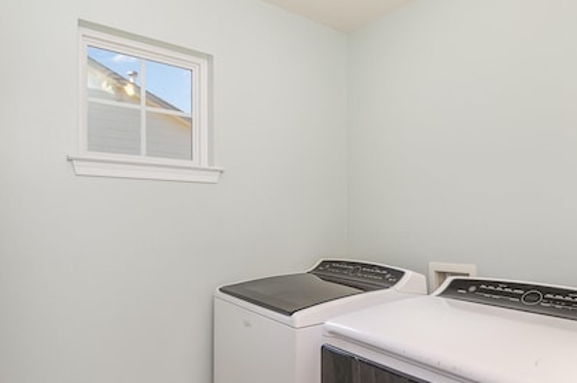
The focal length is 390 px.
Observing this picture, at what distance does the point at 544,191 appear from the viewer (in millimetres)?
1409

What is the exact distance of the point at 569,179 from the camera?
4.39 ft

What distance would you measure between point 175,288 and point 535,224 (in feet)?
5.14

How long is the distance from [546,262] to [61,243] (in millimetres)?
1879

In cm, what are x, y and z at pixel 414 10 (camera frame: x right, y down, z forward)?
(66, -93, 202)

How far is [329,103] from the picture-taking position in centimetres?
238

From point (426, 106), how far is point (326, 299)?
112 cm

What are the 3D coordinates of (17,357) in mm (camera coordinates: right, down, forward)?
(-971, 612, 1522)

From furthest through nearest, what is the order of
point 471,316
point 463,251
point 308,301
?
point 463,251, point 308,301, point 471,316

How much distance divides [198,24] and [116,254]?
1.12 meters

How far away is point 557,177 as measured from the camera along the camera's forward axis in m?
1.38

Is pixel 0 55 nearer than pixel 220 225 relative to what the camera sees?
Yes

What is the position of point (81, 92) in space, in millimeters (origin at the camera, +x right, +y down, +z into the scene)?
(-803, -382, 1725)

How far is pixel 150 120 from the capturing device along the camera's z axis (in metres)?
1.95

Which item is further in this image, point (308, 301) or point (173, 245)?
point (173, 245)

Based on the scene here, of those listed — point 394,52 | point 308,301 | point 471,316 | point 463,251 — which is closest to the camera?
point 471,316

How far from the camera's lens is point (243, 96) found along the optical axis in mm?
2076

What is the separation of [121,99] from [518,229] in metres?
1.80

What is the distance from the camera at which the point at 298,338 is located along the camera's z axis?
1280 mm

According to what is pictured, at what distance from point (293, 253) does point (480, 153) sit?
110 cm

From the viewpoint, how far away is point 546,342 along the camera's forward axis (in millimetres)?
862

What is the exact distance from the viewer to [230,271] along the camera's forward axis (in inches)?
77.2

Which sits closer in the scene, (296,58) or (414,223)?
(414,223)
